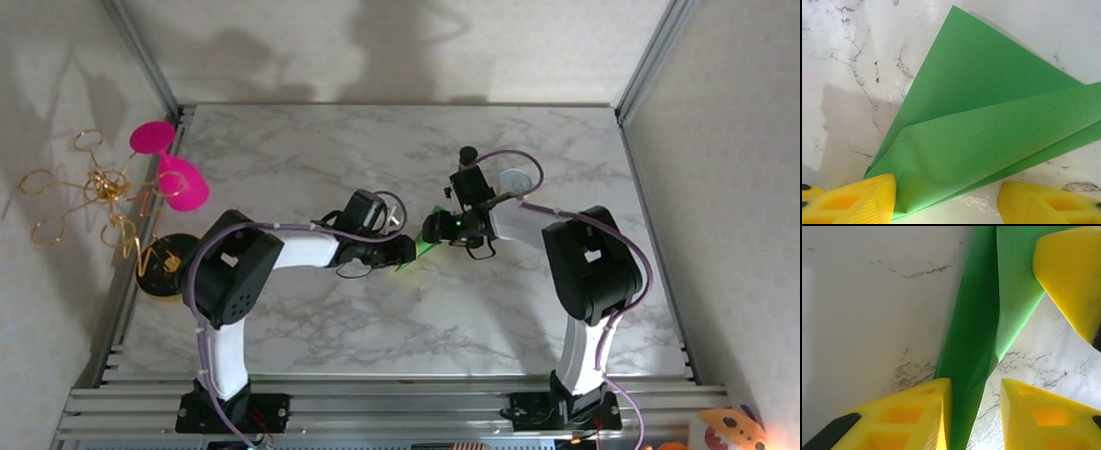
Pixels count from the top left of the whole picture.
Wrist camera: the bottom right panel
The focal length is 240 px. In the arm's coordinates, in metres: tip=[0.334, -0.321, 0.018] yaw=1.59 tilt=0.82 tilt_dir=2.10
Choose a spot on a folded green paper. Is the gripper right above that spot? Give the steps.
Folded green paper: pixel (981, 323)
Going straight down, the gripper lands at: (970, 387)
Gap right in the image ≈ 0.006 m
Gap up in the image ≈ 0.027 m
Image right, in the arm's axes = (cos(yaw), sin(yaw)) = (cos(1.59), sin(1.59)) = (-0.019, 1.000)
Image up, in the arm's axes = (-sin(yaw), cos(yaw)) = (-1.000, -0.019)
Move = gap right · image right + gap up · image up = 0.006 · (-0.019, 1.000) + 0.027 · (-1.000, -0.019) = (-0.027, 0.005) m
New position = tip + move = (0.334, -0.321) + (-0.027, 0.005) = (0.307, -0.316) m
Distance to move = √((-0.027)² + 0.005²) = 0.027 m
Lined up (within 0.02 m)? 0.027 ≥ 0.02, so no
